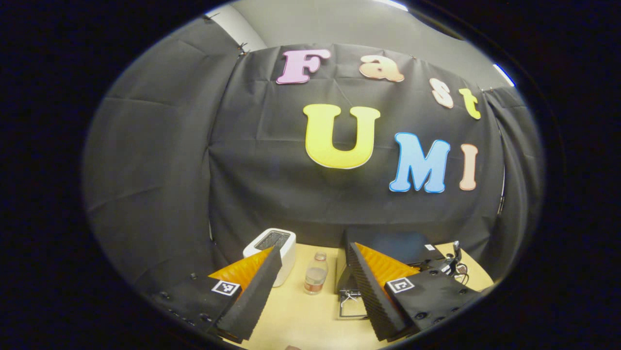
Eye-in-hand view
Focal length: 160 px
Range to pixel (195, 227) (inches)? 21.8 in
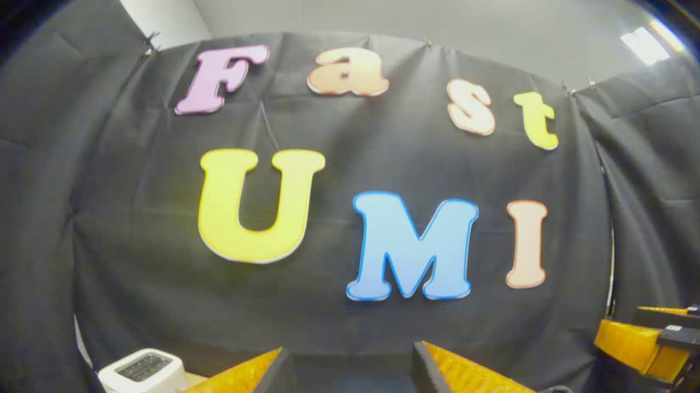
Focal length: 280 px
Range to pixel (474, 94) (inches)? 33.3 in
